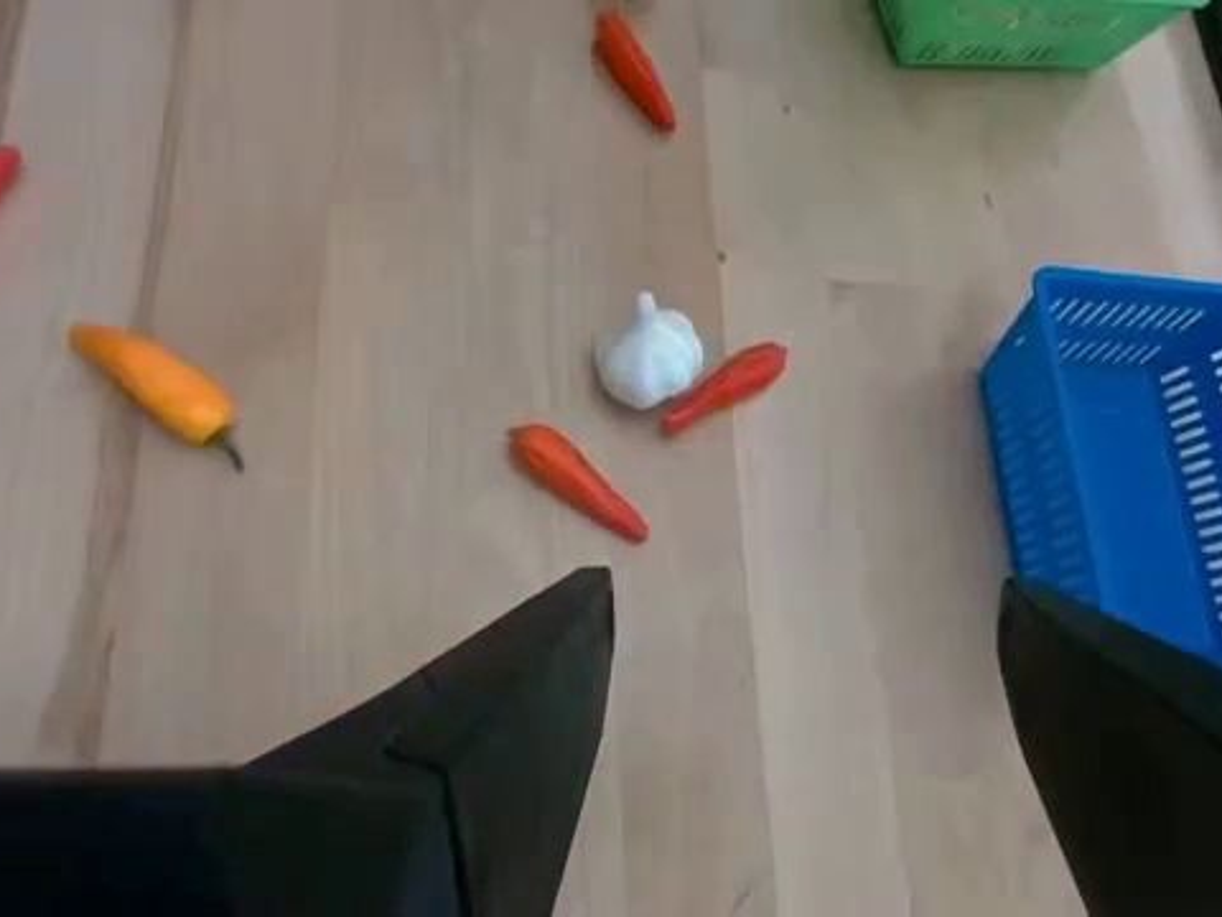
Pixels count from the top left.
1. To carry the orange pepper at [169, 385] over to the garlic bulb at [650, 357], should the arm head toward the left side of the frame?
no
2. Splitting the image down the middle and listing items per half, on which half's list, left or right, does the orange pepper at [169, 385] appear?
left
